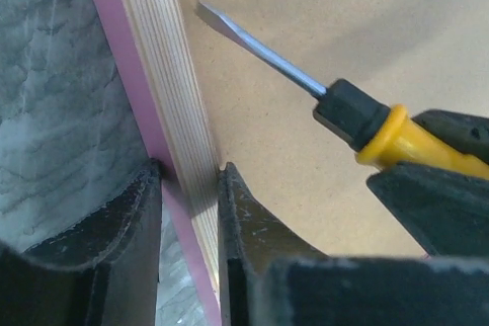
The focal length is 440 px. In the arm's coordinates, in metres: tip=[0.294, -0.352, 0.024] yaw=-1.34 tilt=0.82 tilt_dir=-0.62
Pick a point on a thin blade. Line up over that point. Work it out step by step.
Thin blade: at (211, 14)
Going straight down, the gripper lands at: (193, 169)
Offset right in the image ~ 0.006 m
Offset up in the image ~ 0.051 m
Image right, in the arm's axes = (cos(yaw), sin(yaw)) = (cos(-1.34), sin(-1.34)) = (0.229, -0.973)
Image up, in the arm's axes = (-sin(yaw), cos(yaw)) = (0.973, 0.229)
Move = offset right * image right + offset up * image up = 0.006 * (0.229, -0.973) + 0.051 * (0.973, 0.229) = (0.051, 0.006) m
Goal = tip + move = (0.294, -0.352) + (0.051, 0.006) = (0.345, -0.346) m
Length of the move = sqrt(0.051**2 + 0.006**2) = 0.051 m
Already lined up (within 0.02 m)? 0.051 >= 0.02, so no
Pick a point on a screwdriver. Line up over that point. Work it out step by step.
Screwdriver: at (375, 126)
Going straight down, the gripper lands at: (193, 169)
Offset right in the image ~ 0.019 m
Offset up in the image ~ 0.028 m
Image right, in the arm's axes = (cos(yaw), sin(yaw)) = (cos(-1.34), sin(-1.34)) = (0.229, -0.973)
Image up, in the arm's axes = (-sin(yaw), cos(yaw)) = (0.973, 0.229)
Move = offset right * image right + offset up * image up = 0.019 * (0.229, -0.973) + 0.028 * (0.973, 0.229) = (0.032, -0.012) m
Goal = tip + move = (0.294, -0.352) + (0.032, -0.012) = (0.326, -0.364) m
Length of the move = sqrt(0.032**2 + (-0.012)**2) = 0.034 m
Already lined up (within 0.02 m)? 0.034 >= 0.02, so no
